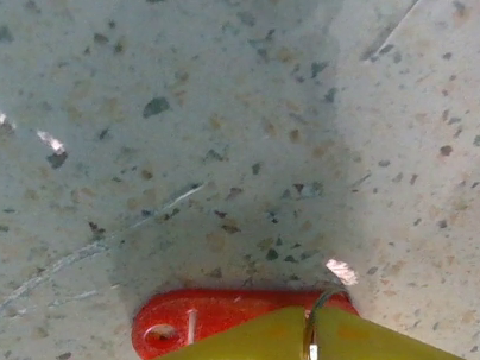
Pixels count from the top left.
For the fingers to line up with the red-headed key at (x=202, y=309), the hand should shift 0.02m to the left.
